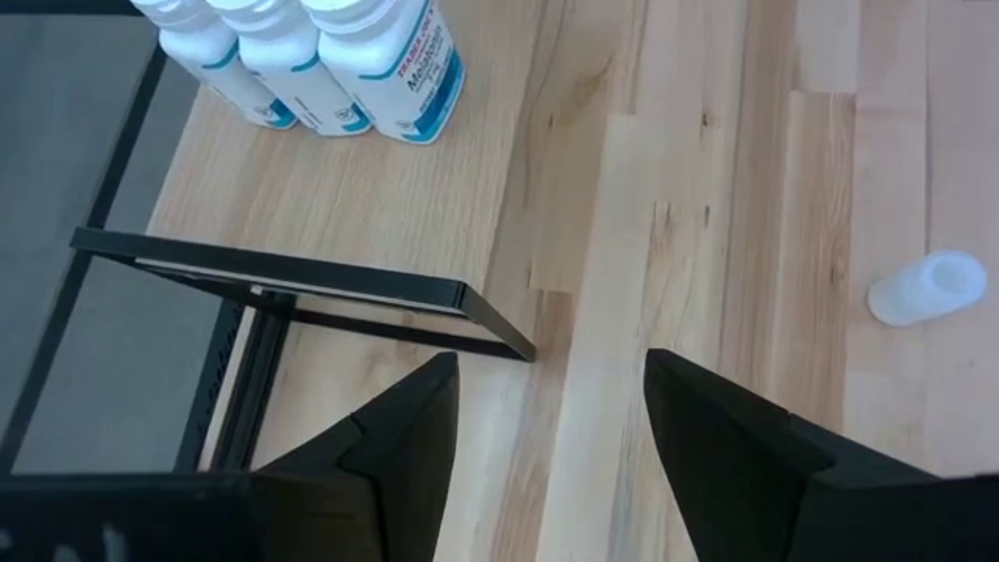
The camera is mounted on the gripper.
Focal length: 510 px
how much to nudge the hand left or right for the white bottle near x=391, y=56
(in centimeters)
5.5 cm to the left
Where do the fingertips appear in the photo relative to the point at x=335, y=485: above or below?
above
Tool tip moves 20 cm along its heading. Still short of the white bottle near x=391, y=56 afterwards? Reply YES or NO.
NO
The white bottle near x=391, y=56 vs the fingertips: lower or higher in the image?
higher
